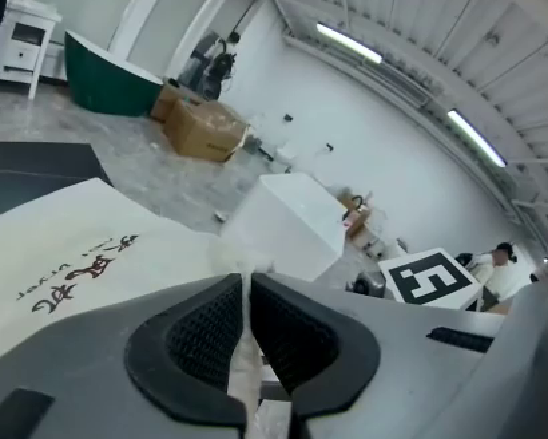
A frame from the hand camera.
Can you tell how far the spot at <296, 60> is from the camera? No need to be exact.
It's 381cm away.

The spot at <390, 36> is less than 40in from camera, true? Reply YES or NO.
NO

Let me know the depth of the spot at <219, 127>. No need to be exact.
Approximately 214cm.

